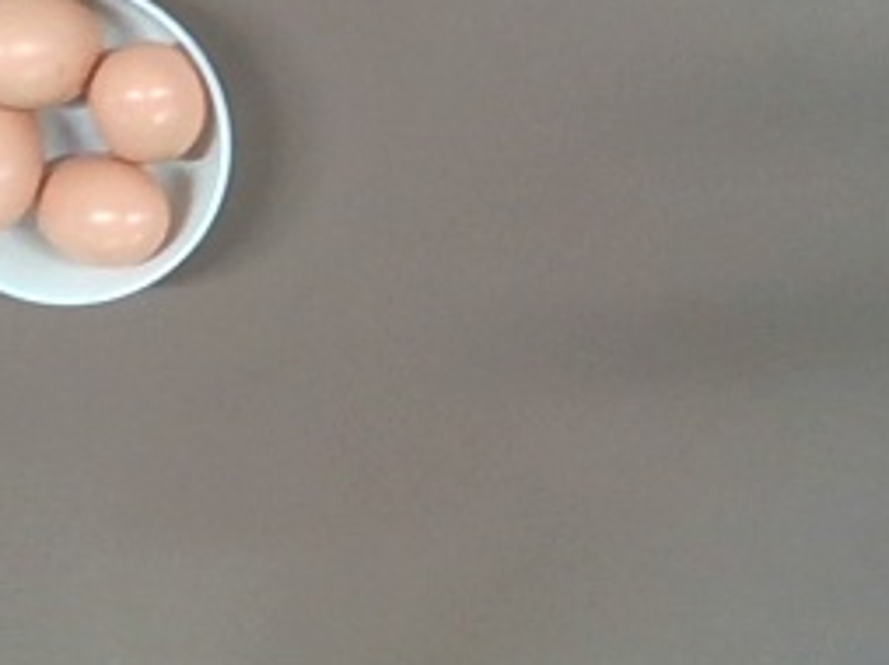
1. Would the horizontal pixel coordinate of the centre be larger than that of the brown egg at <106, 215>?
Yes
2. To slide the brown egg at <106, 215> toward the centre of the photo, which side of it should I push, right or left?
Left
